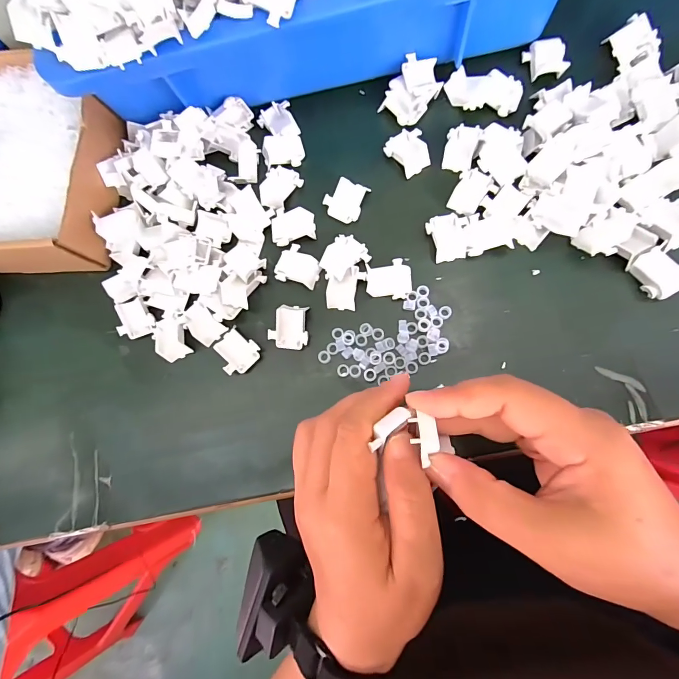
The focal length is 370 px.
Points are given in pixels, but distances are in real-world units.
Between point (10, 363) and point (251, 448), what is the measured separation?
229 mm

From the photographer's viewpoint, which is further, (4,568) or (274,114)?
(4,568)

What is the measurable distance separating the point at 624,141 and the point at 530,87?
83mm

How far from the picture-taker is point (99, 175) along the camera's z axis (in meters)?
0.294

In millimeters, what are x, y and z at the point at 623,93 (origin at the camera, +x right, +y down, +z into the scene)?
(202, -175, 263)

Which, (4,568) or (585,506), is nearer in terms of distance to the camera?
(585,506)

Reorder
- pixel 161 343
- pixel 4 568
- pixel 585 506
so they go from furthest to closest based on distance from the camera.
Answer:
1. pixel 4 568
2. pixel 161 343
3. pixel 585 506

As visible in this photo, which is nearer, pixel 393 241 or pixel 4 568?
pixel 393 241

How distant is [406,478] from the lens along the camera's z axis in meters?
0.171

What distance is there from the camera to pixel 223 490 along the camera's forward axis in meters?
0.260

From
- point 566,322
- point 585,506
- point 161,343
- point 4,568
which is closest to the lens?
point 585,506

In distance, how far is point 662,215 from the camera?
0.249 m

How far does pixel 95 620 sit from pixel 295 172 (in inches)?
48.17

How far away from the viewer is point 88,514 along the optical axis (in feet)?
0.900

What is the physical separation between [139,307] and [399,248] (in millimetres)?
207

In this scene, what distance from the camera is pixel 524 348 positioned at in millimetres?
258

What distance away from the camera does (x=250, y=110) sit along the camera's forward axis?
0.301 metres

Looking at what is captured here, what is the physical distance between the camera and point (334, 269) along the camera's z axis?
274 millimetres

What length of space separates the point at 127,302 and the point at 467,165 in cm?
28.0

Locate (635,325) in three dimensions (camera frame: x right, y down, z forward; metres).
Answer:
(0.199, -0.009, 0.250)

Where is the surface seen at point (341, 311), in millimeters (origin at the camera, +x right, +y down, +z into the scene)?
(2, -21, 277)

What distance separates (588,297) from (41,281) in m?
0.435

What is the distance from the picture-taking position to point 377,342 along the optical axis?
0.267m
